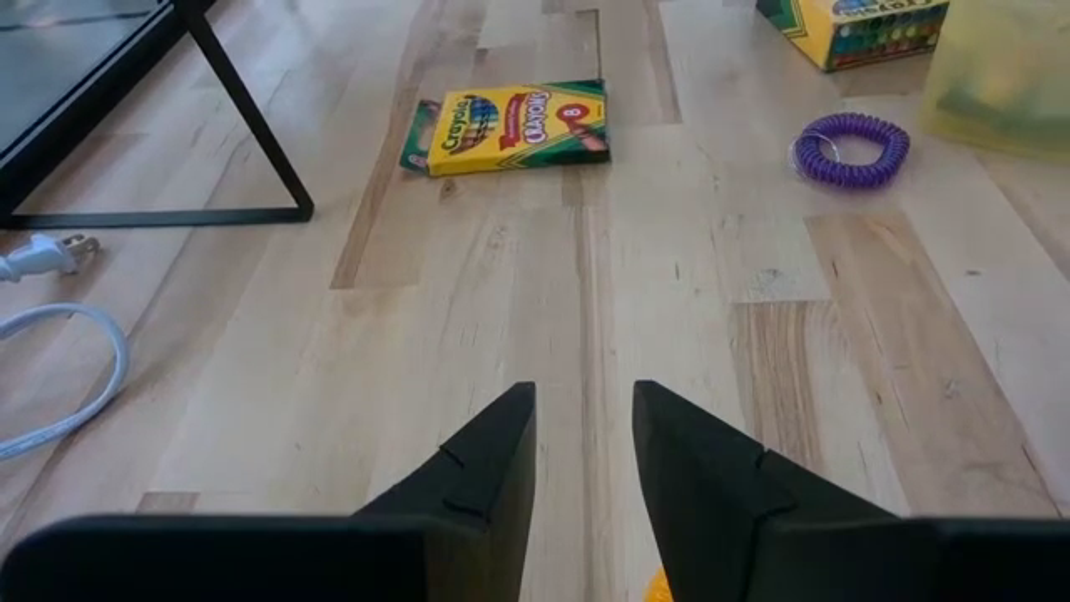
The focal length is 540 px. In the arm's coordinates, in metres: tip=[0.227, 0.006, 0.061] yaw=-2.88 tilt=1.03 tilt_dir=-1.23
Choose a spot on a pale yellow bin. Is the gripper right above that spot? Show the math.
Pale yellow bin: at (997, 89)
Spot straight below the gripper: (605, 523)
Offset right in the picture ≈ 0.182 m
Offset up in the picture ≈ 0.163 m
Picture right, in the arm's axes = (cos(yaw), sin(yaw)) = (cos(-2.88), sin(-2.88)) = (-0.966, -0.259)
Picture up, in the arm's axes = (-sin(yaw), cos(yaw)) = (0.259, -0.966)
Move = offset right × picture right + offset up × picture up = 0.182 × (-0.966, -0.259) + 0.163 × (0.259, -0.966) = (-0.134, -0.205) m
Goal = tip + move = (0.227, 0.006) + (-0.134, -0.205) = (0.093, -0.199) m
Distance to move = √((-0.134)² + (-0.205)²) = 0.245 m
Lined up (within 0.02 m)? 0.245 ≥ 0.02, so no
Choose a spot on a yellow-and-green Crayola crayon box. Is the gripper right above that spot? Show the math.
Yellow-and-green Crayola crayon box: at (519, 126)
Spot straight below the gripper: (605, 523)
Offset right in the picture ≈ -0.031 m
Offset up in the picture ≈ 0.211 m
Picture right, in the arm's axes = (cos(yaw), sin(yaw)) = (cos(-2.88), sin(-2.88)) = (-0.966, -0.259)
Picture up, in the arm's axes = (-sin(yaw), cos(yaw)) = (0.259, -0.966)
Move = offset right × picture right + offset up × picture up = -0.031 × (-0.966, -0.259) + 0.211 × (0.259, -0.966) = (0.085, -0.196) m
Goal = tip + move = (0.227, 0.006) + (0.085, -0.196) = (0.312, -0.190) m
Distance to move = √(0.085² + (-0.196)²) = 0.214 m
Lined up (within 0.02 m)? 0.214 ≥ 0.02, so no
